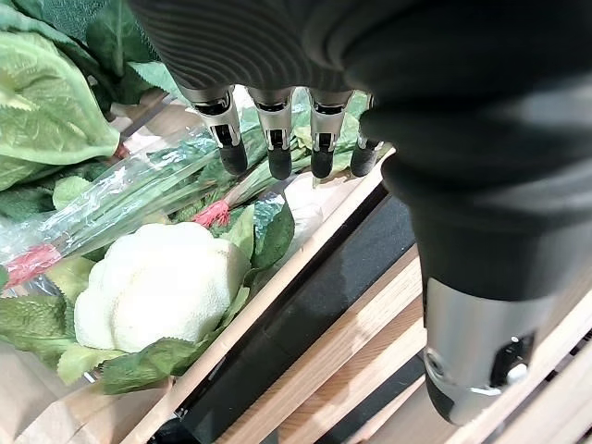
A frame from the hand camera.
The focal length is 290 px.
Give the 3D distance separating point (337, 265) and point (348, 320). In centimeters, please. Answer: About 3.9 cm apart.
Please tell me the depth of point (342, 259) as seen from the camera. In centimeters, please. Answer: Close to 20.4 cm.
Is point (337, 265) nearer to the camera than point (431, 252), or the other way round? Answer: I'd say point (431, 252).
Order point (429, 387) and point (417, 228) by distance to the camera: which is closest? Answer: The closer one is point (417, 228).
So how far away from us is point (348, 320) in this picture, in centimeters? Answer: 20.2 cm.
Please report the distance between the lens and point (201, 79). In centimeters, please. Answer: The camera is 8.5 cm from point (201, 79).
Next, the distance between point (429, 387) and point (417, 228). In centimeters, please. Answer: Roughly 5.8 cm in a straight line.
